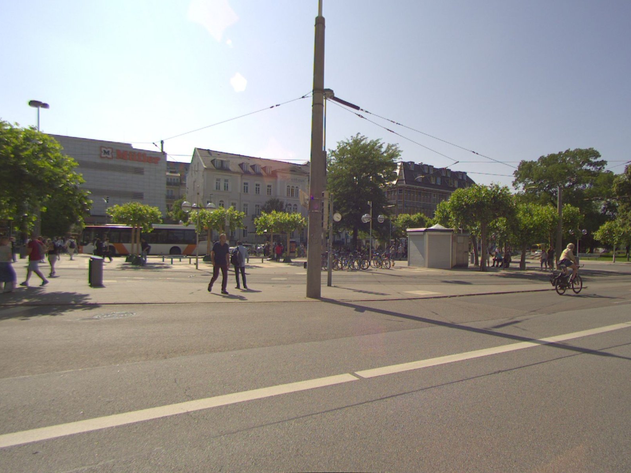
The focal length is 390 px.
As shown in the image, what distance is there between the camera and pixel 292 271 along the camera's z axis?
2213 cm

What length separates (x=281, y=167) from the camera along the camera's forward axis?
251ft

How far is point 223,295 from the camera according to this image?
37.9 feet

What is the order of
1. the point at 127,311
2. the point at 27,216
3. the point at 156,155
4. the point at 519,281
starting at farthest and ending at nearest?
the point at 156,155 → the point at 519,281 → the point at 27,216 → the point at 127,311

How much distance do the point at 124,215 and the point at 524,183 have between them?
7252 cm

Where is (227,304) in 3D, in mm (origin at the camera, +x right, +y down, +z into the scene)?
(-2210, 1661, 9977)

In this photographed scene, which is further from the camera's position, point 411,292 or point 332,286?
point 332,286

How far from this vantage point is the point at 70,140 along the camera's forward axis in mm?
56764

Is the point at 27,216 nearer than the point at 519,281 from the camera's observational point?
Yes

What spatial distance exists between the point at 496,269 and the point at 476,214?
13.3 ft

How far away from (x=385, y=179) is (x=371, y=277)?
36284mm

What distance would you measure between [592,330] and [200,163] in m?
68.3

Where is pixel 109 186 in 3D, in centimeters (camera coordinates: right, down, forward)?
(-3061, -716, 5948)

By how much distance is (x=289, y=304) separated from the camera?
10160 mm

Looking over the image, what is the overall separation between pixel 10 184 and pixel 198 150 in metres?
64.3

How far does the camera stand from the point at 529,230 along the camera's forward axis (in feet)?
90.5

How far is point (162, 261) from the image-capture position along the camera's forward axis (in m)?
26.5

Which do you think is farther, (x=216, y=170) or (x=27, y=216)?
(x=216, y=170)

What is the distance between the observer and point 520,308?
9859 mm

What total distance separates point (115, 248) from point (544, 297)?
37533mm

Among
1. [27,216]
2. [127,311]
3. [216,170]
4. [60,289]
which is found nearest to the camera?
[127,311]

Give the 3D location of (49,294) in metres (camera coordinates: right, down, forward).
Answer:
(-7.42, 1.56, 11.23)

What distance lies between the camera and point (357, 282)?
54.1 ft
